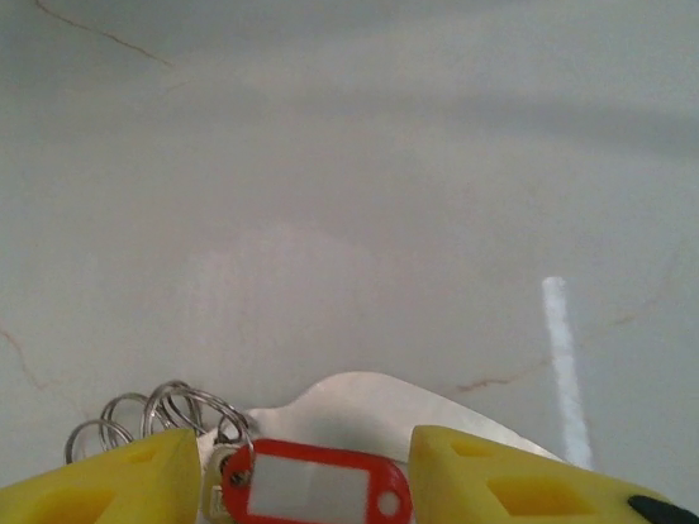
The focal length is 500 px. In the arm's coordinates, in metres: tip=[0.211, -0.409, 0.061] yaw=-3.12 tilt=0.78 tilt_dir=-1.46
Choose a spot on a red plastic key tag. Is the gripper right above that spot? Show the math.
Red plastic key tag: at (307, 491)
Going straight down, the gripper lands at: (316, 447)
Gap right in the image ≈ -0.002 m
Gap up in the image ≈ -0.011 m
Image right, in the arm's axes = (cos(yaw), sin(yaw)) = (cos(-3.12), sin(-3.12)) = (-1.000, -0.022)
Image up, in the arm's axes = (-sin(yaw), cos(yaw)) = (0.022, -1.000)
Move = gap right · image right + gap up · image up = -0.002 · (-1.000, -0.022) + (-0.011) · (0.022, -1.000) = (0.002, 0.011) m
New position = tip + move = (0.211, -0.409) + (0.002, 0.011) = (0.213, -0.398) m
Distance to move = √(0.002² + 0.011²) = 0.011 m
Lined up (within 0.02 m)? 0.011 < 0.02, so yes
